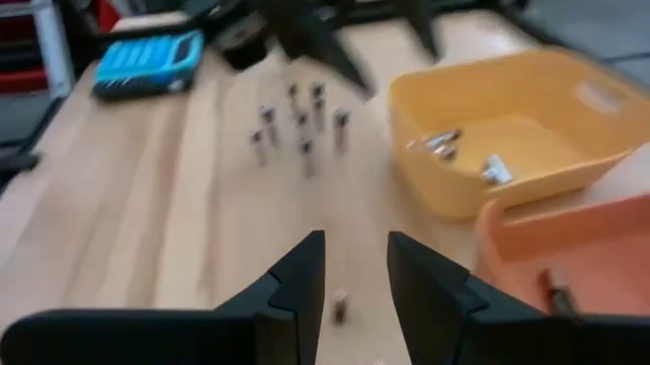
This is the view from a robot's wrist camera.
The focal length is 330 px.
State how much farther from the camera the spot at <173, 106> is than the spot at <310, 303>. approximately 376 mm
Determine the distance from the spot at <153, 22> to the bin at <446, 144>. approximately 587 mm
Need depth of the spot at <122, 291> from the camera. approximately 264 mm
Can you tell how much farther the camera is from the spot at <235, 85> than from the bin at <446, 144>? approximately 120 mm
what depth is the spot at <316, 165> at approximately 352 mm
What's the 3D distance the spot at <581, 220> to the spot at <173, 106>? approximately 465 mm
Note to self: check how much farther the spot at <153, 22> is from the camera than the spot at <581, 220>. approximately 374 mm
